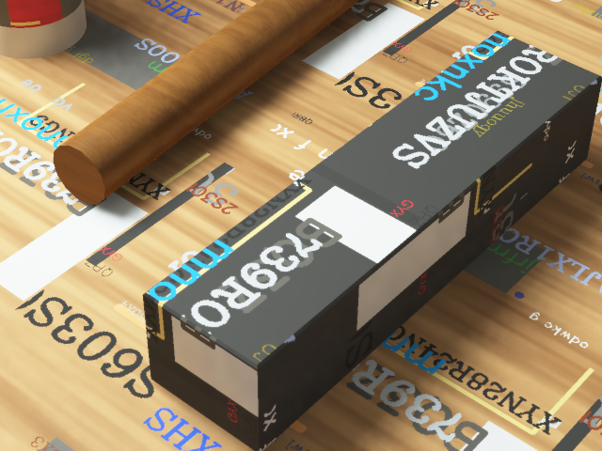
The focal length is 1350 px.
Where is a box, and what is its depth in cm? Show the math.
Location: (366, 238)
Edges: (318, 163), (435, 294)
Size in the image = sqrt((435 - 318)**2 + (294 - 163)**2) = 176 px
True size ~ 5.9 cm
Depth = focal length * true size / size in the image = 1350 * 5.9 / 176 = 45.3 cm
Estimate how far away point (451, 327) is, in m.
0.441
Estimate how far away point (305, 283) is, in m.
0.401
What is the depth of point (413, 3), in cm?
58.7
